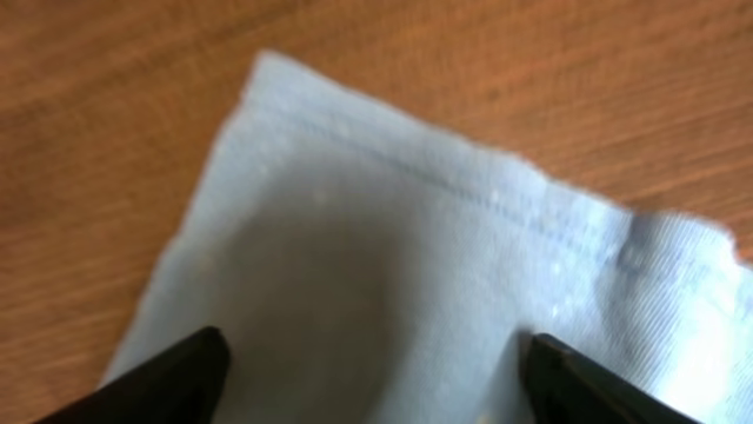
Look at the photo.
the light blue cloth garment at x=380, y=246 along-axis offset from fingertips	0.022 metres
